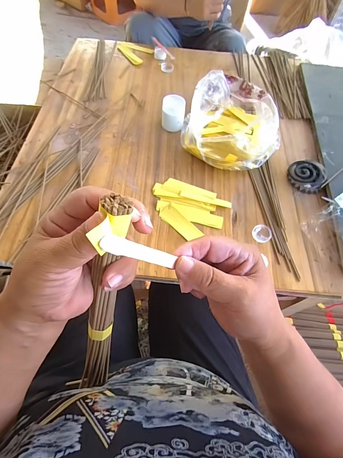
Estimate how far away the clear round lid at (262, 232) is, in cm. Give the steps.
Edges: (251, 234), (271, 234)
True size: about 4.1 cm
Size in the image = 271 - 251 = 20 px
Focal length: about 250 px
Depth = focal length * true size / size in the image = 250 * 4.1 / 20 = 51.2 cm
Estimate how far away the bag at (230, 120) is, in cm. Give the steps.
Edges: (221, 70), (221, 169)
True size: about 23.6 cm
Size in the image = 169 - 70 = 99 px
Depth = focal length * true size / size in the image = 250 * 23.6 / 99 = 59.6 cm
